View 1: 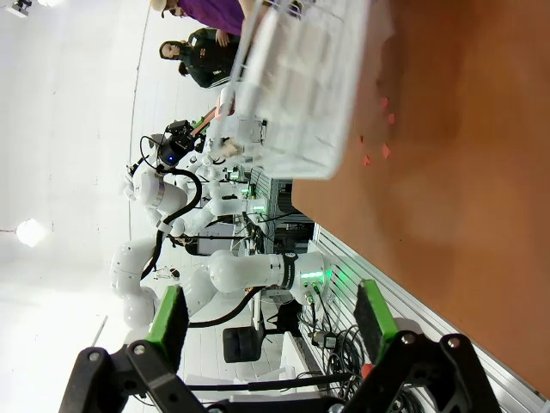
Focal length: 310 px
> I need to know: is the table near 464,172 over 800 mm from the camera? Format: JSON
{"estimate": false}
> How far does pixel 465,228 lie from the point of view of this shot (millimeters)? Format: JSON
{"estimate_mm": 384}
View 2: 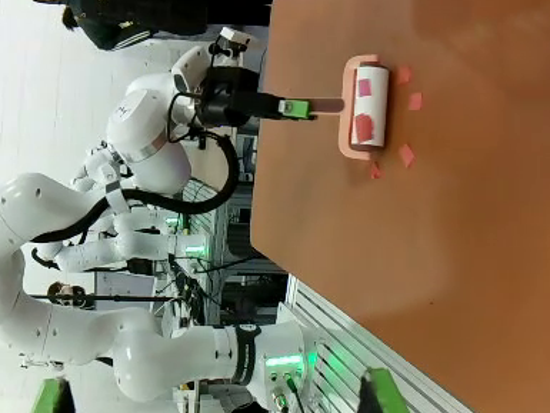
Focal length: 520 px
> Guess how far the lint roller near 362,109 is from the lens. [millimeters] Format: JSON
{"estimate_mm": 659}
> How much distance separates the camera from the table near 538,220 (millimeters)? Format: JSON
{"estimate_mm": 416}
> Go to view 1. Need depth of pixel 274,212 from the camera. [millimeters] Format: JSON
{"estimate_mm": 2194}
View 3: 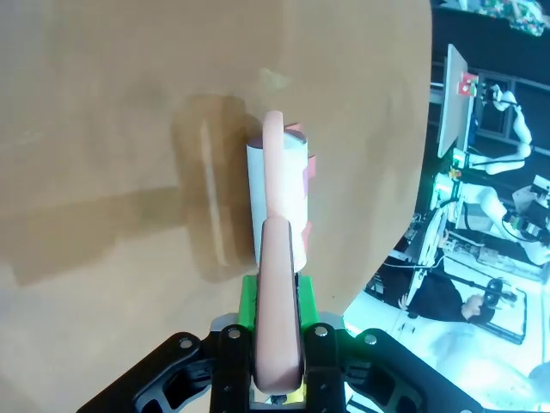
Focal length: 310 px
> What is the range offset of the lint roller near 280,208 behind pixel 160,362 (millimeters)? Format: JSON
{"estimate_mm": 76}
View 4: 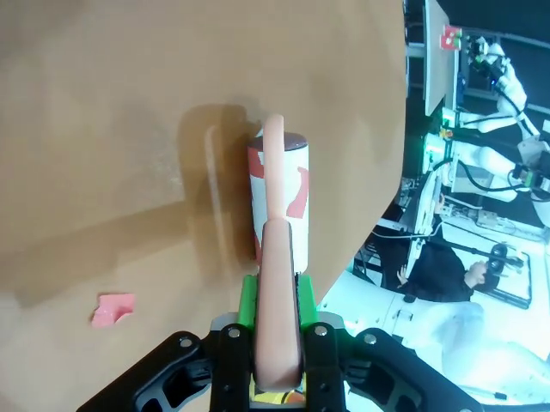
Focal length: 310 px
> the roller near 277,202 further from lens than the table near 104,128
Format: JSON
{"estimate": true}
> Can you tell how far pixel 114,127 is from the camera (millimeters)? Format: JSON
{"estimate_mm": 131}
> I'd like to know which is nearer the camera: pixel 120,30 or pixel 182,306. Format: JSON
{"estimate": "pixel 120,30"}
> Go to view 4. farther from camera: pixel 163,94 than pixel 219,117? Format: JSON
{"estimate": false}
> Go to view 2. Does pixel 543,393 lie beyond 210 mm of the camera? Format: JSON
{"estimate": true}
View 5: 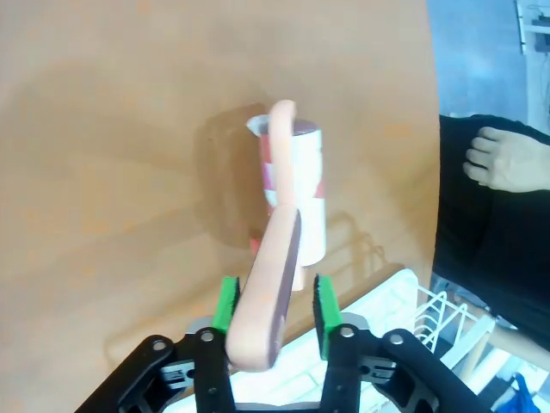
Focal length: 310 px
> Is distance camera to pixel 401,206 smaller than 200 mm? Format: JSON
{"estimate": false}
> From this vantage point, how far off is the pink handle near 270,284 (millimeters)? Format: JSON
{"estimate_mm": 129}
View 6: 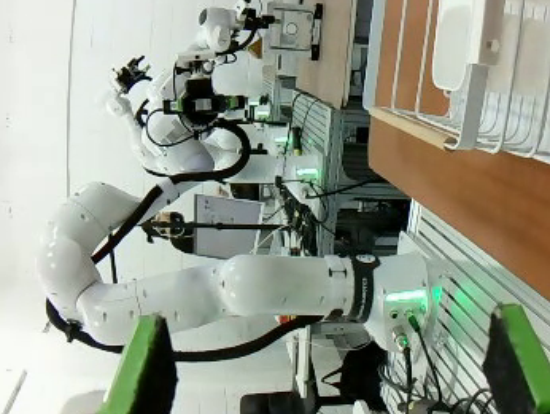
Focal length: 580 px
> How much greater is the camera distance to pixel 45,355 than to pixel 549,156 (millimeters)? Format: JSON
{"estimate_mm": 3194}
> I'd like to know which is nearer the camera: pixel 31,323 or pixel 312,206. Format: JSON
{"estimate": "pixel 312,206"}
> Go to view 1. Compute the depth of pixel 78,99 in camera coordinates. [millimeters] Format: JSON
{"estimate_mm": 3616}
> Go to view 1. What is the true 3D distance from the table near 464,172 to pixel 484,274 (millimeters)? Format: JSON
{"estimate_mm": 147}
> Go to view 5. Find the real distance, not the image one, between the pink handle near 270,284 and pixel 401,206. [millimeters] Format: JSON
{"estimate_mm": 248}
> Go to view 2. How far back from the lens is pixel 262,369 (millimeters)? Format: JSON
{"estimate_mm": 1013}
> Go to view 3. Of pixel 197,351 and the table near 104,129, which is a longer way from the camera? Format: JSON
{"estimate": "table near 104,129"}
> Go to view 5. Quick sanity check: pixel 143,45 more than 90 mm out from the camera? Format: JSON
{"estimate": true}
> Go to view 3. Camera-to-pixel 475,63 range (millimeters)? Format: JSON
{"estimate_mm": 3027}
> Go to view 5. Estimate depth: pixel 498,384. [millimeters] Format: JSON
{"estimate_mm": 1550}
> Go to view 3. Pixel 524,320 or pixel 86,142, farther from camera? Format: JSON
{"estimate": "pixel 524,320"}
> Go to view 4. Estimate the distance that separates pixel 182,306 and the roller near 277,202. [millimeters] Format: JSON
{"estimate_mm": 96}
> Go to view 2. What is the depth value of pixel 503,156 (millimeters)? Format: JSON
{"estimate_mm": 464}
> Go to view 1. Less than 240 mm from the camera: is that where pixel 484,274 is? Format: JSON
{"estimate": false}
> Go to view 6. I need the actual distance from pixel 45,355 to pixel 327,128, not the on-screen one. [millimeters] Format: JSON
{"estimate_mm": 2687}
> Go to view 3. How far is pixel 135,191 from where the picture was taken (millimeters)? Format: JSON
{"estimate_mm": 156}
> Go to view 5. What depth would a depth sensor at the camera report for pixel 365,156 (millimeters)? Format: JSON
{"estimate_mm": 281}
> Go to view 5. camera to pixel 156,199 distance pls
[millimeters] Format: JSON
{"estimate_mm": 208}
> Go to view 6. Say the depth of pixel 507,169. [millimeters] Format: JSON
{"estimate_mm": 651}
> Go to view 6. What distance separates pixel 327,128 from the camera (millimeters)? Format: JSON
{"estimate_mm": 2245}
